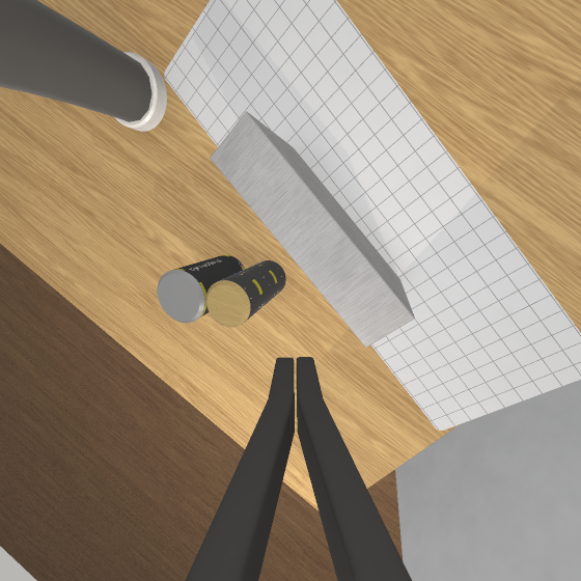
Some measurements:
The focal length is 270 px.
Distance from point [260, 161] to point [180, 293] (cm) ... 17.6
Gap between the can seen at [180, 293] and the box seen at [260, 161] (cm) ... 11.4
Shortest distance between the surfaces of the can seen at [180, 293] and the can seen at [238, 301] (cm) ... 1.0
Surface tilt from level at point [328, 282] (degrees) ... 0
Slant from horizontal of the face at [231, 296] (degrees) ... 0
